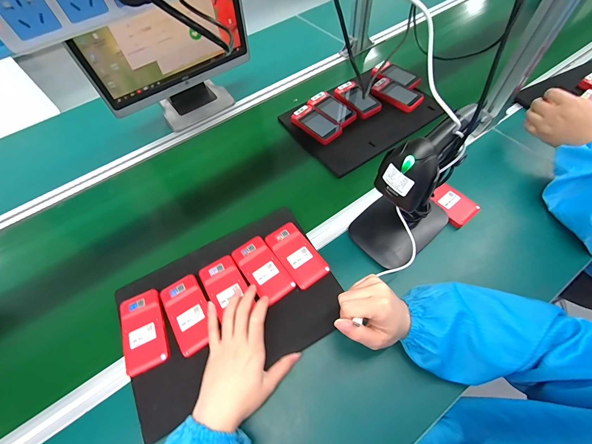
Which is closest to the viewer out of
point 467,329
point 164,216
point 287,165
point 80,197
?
point 467,329

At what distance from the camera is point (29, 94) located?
1.738 m

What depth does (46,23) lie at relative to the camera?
0.789ft

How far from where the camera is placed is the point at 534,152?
60.1cm

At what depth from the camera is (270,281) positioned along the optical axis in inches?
18.46

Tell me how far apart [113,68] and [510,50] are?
0.806 metres

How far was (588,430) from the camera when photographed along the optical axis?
248 mm

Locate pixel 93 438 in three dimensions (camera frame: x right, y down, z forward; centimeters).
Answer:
(-31.0, 33.2, 42.7)

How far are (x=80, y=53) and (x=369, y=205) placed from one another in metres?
0.637

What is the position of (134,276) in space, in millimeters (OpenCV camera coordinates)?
(-1272, 432, 2206)

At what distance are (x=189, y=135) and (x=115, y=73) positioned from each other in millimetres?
195

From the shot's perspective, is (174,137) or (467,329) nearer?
(467,329)

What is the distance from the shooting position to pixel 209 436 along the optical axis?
1.061ft

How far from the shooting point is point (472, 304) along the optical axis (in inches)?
15.38

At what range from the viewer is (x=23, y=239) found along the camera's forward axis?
154.2cm

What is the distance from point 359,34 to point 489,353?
87.0 centimetres

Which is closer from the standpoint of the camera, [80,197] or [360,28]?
[360,28]

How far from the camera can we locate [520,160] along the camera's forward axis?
23.91 inches

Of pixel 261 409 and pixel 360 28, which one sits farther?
pixel 360 28

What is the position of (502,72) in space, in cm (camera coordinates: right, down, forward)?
(42.7, -30.9, 57.8)

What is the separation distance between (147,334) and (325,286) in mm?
293

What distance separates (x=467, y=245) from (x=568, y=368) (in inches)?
9.15

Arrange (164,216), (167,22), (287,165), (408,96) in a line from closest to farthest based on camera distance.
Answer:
(167,22) → (408,96) → (287,165) → (164,216)
